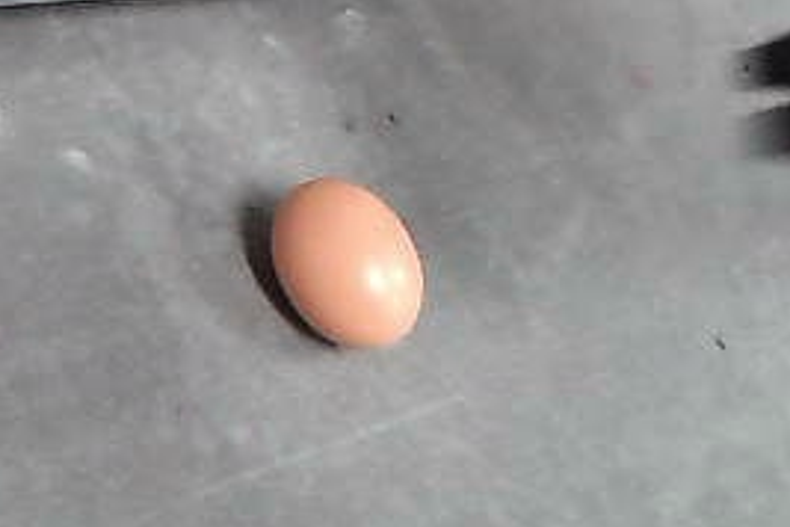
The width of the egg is 0.049 meters.
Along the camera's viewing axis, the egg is 0.426 meters out.
